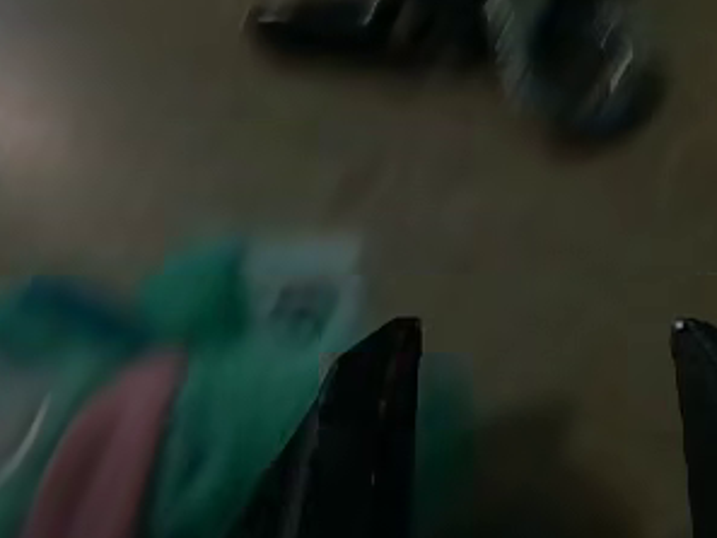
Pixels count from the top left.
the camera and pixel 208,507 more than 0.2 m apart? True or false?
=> false
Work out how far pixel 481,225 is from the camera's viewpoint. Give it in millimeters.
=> 184 mm
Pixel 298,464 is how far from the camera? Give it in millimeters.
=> 84 mm
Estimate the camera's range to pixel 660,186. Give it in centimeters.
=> 17.2 cm
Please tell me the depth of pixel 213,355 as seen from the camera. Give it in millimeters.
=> 137 mm
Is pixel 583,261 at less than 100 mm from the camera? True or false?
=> false
